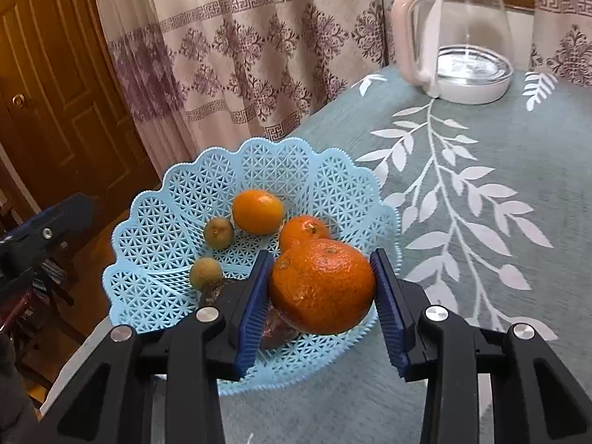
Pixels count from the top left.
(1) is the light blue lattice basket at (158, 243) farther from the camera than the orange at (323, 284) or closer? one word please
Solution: farther
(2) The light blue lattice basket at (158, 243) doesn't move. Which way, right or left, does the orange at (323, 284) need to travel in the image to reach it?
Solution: left
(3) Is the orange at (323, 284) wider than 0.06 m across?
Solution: no
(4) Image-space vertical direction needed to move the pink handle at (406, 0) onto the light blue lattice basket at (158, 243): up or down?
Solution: down
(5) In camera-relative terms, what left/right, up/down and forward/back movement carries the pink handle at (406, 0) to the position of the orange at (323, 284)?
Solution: left: 0.099 m, then down: 0.247 m, then back: 0.198 m
